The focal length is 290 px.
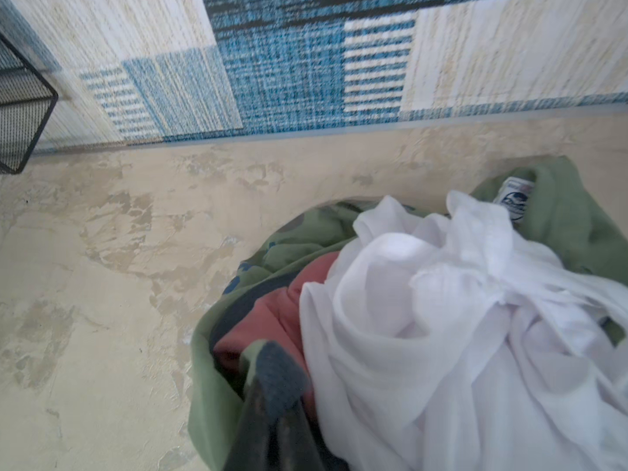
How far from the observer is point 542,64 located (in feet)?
1.142

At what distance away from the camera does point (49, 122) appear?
397mm

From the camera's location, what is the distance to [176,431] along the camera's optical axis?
0.240m

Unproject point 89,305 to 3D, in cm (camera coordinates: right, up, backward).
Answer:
(-24.8, -7.3, -29.5)

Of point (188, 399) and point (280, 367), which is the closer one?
point (280, 367)

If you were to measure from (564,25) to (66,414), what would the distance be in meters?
0.587

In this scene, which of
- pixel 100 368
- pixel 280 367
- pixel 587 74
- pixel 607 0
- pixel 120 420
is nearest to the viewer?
pixel 280 367

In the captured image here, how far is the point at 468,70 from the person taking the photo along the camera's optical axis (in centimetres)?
35.2

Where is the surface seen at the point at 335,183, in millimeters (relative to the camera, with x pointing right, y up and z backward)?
(22, 55, -342)

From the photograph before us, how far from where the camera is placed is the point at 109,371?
0.868 feet

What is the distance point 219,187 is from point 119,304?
16.7 centimetres

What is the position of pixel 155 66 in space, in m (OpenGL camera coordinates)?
(-0.196, 0.196, -0.335)

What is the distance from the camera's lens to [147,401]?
25.1 cm

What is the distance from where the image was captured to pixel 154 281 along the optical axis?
0.994 ft

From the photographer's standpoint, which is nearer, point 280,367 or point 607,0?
point 280,367

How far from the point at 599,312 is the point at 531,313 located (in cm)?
3.7

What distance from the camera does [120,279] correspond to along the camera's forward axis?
0.308 metres

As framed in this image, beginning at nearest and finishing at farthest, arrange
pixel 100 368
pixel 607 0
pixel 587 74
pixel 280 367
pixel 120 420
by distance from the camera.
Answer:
pixel 280 367, pixel 120 420, pixel 100 368, pixel 607 0, pixel 587 74

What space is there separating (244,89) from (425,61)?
21.1 cm

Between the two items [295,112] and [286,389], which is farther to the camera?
[295,112]

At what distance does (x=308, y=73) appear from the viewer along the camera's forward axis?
0.349m

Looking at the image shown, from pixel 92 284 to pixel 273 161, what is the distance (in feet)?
0.830

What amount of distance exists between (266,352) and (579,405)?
0.382ft
